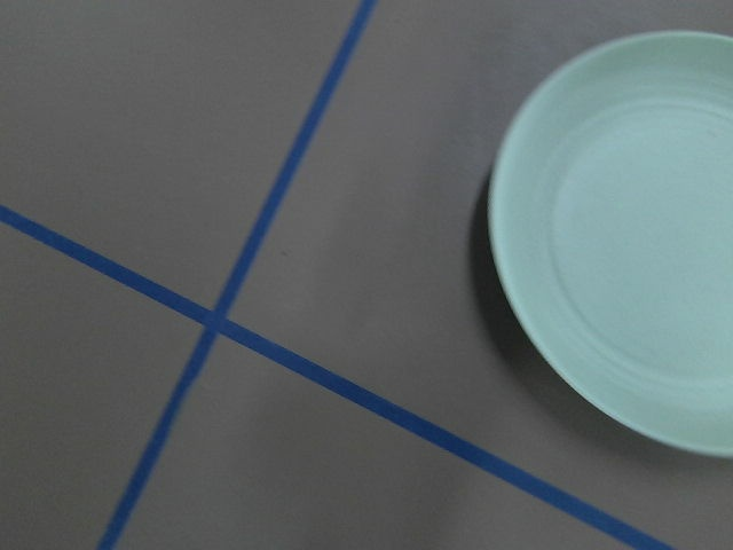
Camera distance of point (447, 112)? around 33.9 centimetres
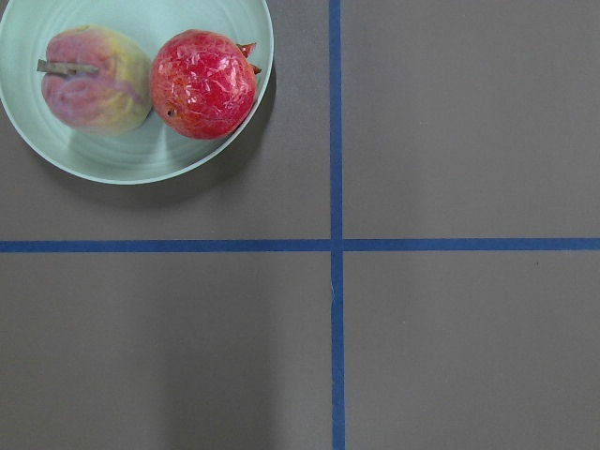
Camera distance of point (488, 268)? around 35.6 centimetres
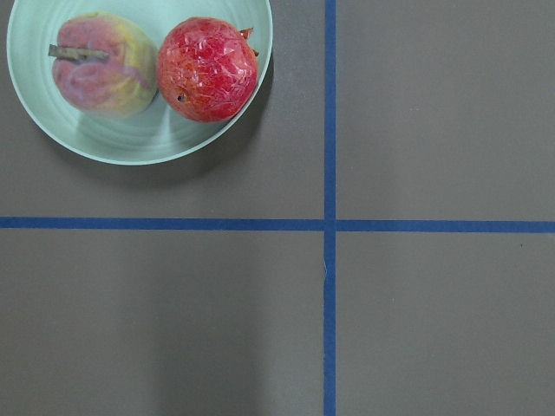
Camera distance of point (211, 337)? around 34.4 centimetres
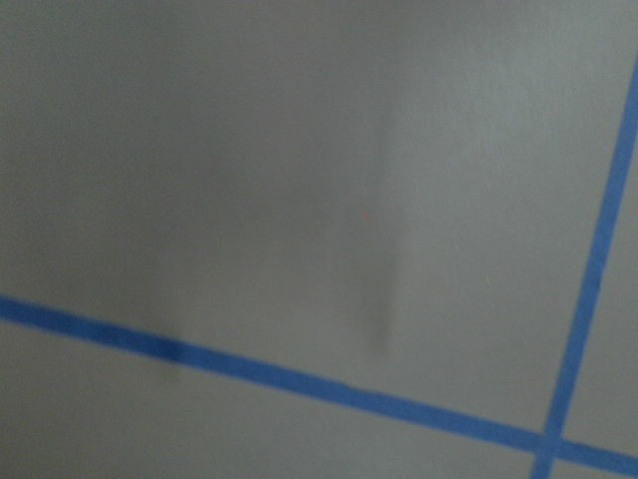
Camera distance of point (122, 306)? around 20.5 centimetres
